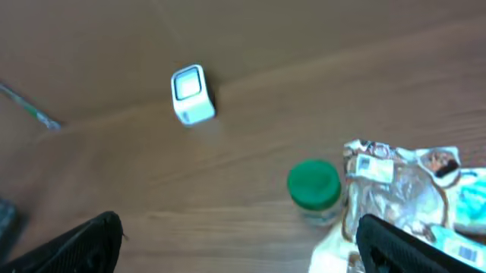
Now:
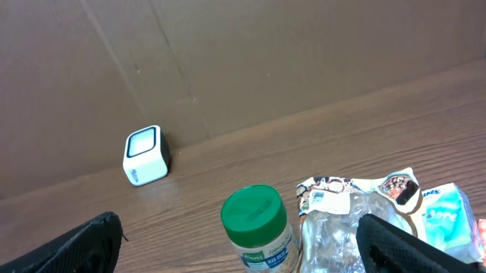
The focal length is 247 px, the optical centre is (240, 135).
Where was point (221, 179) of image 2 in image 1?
[268, 126]
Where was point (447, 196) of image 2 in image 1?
[483, 181]
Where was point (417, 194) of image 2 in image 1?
[456, 172]
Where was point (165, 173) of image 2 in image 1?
[213, 114]
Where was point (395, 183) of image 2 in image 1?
[437, 157]
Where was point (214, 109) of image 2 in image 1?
[255, 46]
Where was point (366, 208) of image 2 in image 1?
[407, 180]
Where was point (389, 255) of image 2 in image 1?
on the gripper
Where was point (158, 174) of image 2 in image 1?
[206, 115]
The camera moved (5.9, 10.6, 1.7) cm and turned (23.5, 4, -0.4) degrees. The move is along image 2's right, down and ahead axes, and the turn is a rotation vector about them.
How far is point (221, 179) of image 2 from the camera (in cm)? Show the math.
Same point in image 1: (268, 126)
Lens distortion: small
Without the rotation = (268, 126) rotated by (-23.5, -4, 0.4) degrees = (251, 232)
Shift in y = 232 - 179 = 53 px
Pixels from centre = 232 - 135 = 97 px
Depth = (focal length · move down - pixels from centre · move ahead) / shift = (247 · 10.6 - 97 · 1.7) / 53 = (2618.2 - 164.9) / 53 = 2453.3 / 53 = 46.3 cm
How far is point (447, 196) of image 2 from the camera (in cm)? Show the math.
Same point in image 1: (483, 181)
Lens distortion: small
Without the rotation = (483, 181) rotated by (-23.5, -4, 0.4) degrees = (489, 296)
Shift in y = 296 - 196 = 100 px
Pixels from centre = 296 - 135 = 161 px
Depth = (focal length · move down - pixels from centre · move ahead) / shift = (247 · 10.6 - 161 · 1.7) / 100 = (2618.2 - 273.7) / 100 = 2344.5 / 100 = 23.4 cm
